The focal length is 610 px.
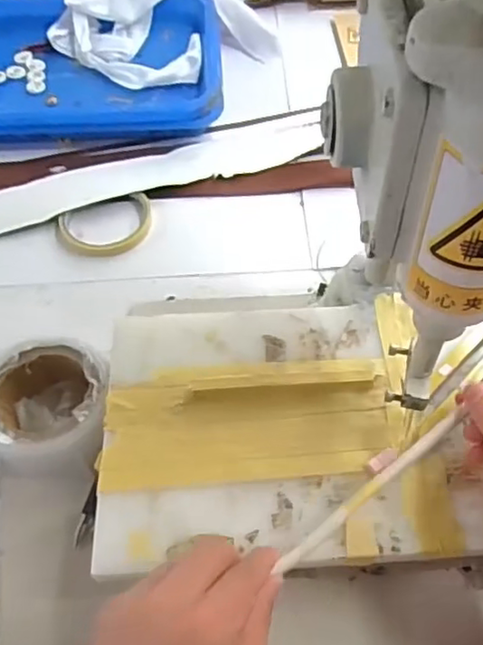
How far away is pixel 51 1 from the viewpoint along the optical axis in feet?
2.518

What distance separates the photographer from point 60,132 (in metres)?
0.687

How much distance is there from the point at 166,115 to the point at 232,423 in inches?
15.48

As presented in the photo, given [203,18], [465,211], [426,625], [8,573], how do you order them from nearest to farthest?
[465,211] < [426,625] < [8,573] < [203,18]

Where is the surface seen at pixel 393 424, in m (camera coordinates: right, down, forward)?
(0.108, 0.073, 0.415)

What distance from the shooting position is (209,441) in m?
0.415

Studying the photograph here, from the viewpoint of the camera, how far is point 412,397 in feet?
1.223

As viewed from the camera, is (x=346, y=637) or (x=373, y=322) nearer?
(x=346, y=637)

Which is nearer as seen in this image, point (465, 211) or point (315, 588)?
point (465, 211)

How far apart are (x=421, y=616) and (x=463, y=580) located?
1.66 inches

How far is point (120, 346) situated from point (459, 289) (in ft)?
0.898

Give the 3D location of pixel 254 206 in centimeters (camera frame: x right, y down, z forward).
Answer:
(1.6, -11.3, 62.6)

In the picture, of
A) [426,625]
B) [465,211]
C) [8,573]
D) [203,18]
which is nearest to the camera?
[465,211]

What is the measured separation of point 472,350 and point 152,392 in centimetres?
23.8

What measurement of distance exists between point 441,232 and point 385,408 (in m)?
0.191

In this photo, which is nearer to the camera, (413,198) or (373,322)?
(413,198)

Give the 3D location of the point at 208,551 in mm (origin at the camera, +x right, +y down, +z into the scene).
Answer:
(-17, 124, 317)

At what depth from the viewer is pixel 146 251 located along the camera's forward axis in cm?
60.4

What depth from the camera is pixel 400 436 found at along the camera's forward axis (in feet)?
1.344

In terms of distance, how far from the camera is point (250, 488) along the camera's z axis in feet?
1.304

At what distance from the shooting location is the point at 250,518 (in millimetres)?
385

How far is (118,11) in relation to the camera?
74.2 centimetres

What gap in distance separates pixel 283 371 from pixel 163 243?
22.5 centimetres
